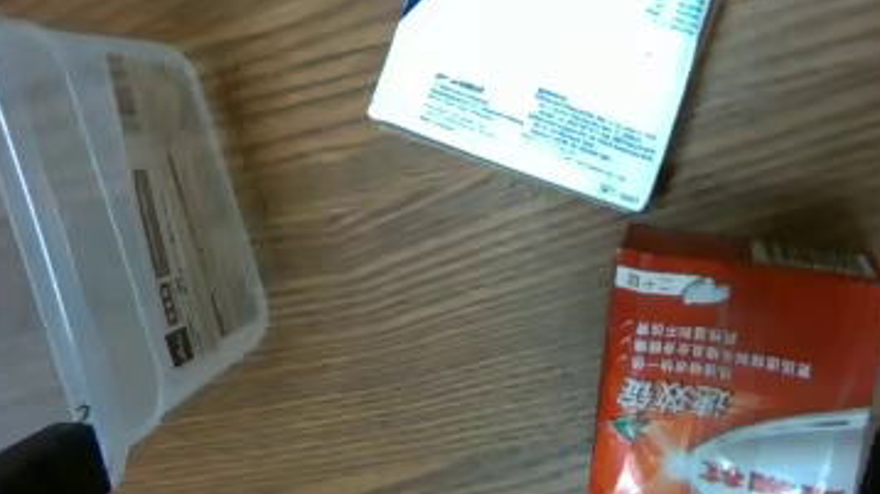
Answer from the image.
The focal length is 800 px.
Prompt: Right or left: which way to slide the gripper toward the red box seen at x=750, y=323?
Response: The answer is right.

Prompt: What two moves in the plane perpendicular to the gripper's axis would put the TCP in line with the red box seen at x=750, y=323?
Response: Shift 73 millimeters right and 52 millimeters down.

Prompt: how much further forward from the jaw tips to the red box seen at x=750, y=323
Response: About 105 millimeters along the axis.

